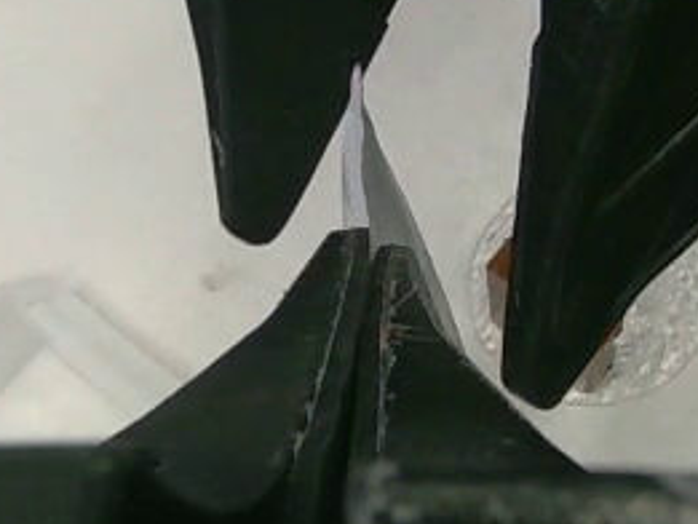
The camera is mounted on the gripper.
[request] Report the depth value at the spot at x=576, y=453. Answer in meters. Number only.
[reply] 0.492
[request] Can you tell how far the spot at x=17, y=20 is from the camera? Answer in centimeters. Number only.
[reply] 63.2
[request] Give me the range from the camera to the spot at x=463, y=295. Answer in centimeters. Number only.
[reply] 52.8
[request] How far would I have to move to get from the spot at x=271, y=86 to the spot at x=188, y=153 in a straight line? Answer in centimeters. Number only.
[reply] 36.2
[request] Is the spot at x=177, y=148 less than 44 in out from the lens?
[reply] yes
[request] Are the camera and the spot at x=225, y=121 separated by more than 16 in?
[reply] no
